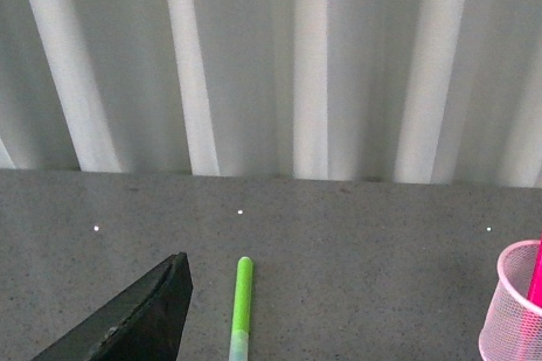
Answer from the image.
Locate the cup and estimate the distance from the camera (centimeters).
(530, 338), 35.7 centimeters

